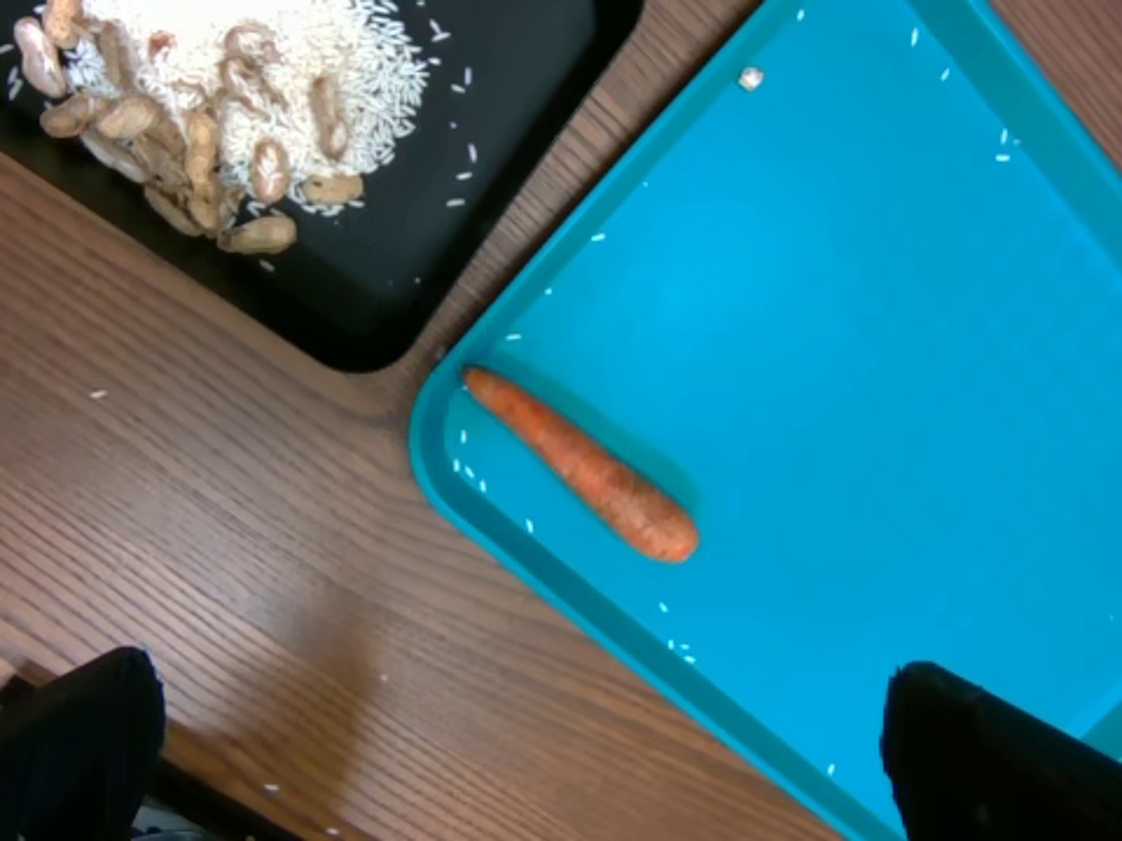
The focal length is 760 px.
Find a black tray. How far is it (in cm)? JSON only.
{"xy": [361, 328], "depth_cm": 31.7}
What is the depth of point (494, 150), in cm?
30.5
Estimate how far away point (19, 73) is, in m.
0.28
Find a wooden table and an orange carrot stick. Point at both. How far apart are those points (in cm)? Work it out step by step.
Wooden table: at (59, 515), depth ≈ 32.7 cm
Orange carrot stick: at (580, 468), depth ≈ 31.6 cm
Difference in the image plane ≈ 22.6 cm
Depth difference = 32.7 - 31.6 = 1.1 cm
Total distance = √(difference in the image plane² + depth difference²) = √(22.6² + 1.1²) = 22.6 cm
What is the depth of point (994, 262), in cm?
33.9
